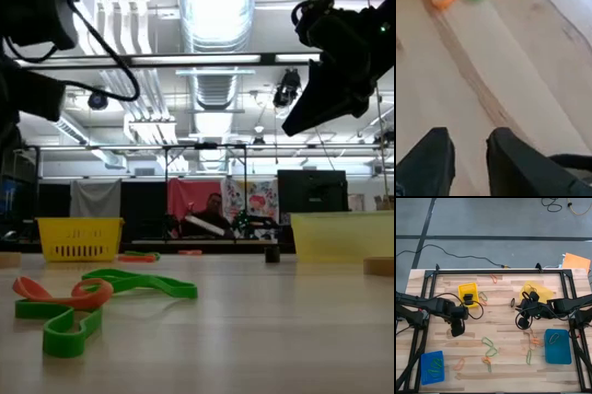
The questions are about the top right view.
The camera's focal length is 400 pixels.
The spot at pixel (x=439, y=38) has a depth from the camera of 12.6 inches.
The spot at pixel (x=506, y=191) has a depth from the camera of 3.5 inches.
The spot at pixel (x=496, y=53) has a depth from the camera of 12.7 inches.
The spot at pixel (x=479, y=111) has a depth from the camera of 11.6 inches.
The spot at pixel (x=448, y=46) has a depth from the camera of 12.5 inches.
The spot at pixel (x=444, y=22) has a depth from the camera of 12.9 inches.
